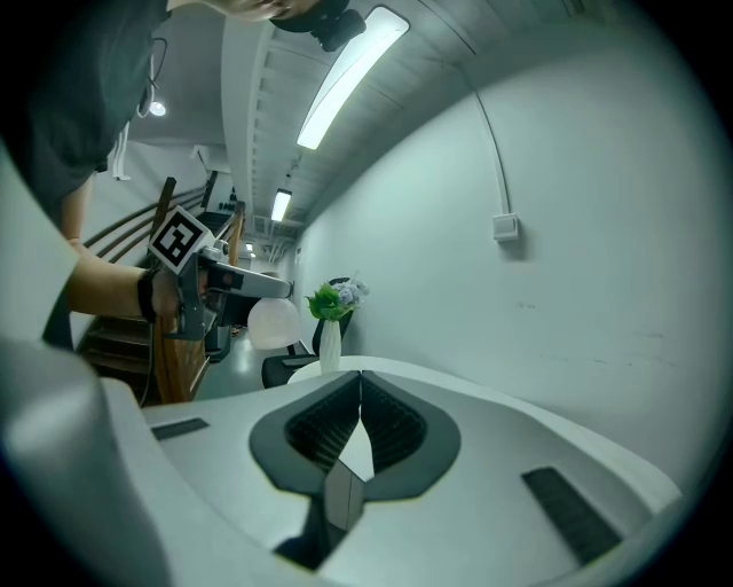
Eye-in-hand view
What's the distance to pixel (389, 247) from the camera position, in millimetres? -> 1087 mm.
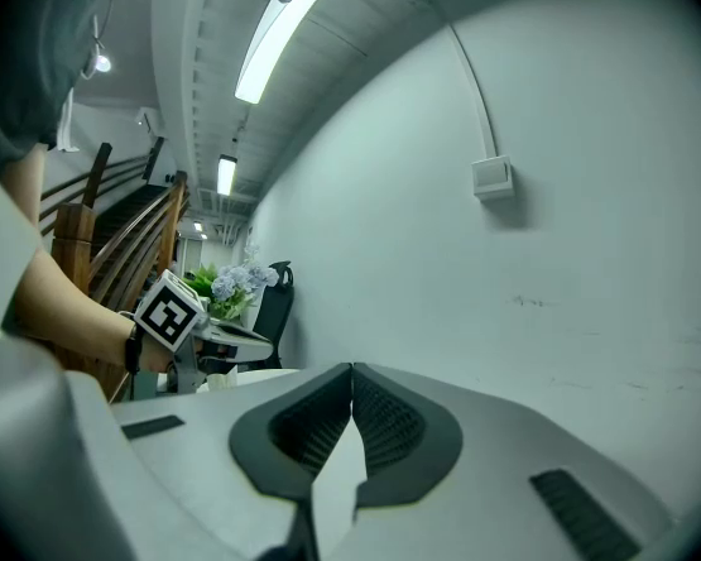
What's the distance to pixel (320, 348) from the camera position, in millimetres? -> 935 mm.
